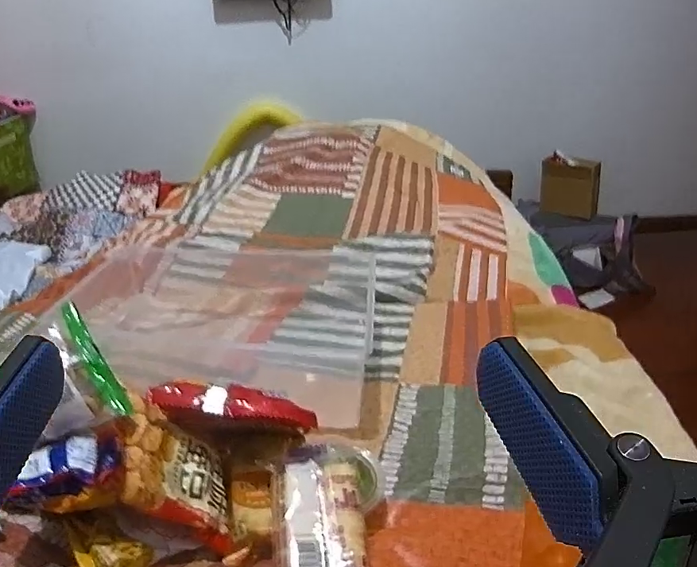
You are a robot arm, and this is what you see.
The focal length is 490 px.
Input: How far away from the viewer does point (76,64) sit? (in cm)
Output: 152.6 centimetres
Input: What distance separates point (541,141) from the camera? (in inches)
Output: 67.9 inches
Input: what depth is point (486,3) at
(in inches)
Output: 57.8 inches
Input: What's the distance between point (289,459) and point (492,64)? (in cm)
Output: 167.2 centimetres
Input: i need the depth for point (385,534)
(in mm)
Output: 255 millimetres
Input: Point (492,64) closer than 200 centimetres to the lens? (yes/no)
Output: yes
